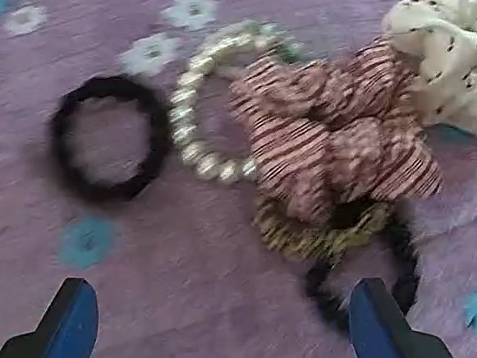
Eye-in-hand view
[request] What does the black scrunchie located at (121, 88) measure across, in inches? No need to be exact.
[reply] Around 2 inches across.
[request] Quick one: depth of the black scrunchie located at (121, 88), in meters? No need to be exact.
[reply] 0.22 meters.
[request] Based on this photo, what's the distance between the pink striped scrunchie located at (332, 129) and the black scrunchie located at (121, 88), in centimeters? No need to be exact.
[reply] 9 centimeters
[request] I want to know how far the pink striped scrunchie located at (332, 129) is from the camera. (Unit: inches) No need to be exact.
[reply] It's 8 inches away.
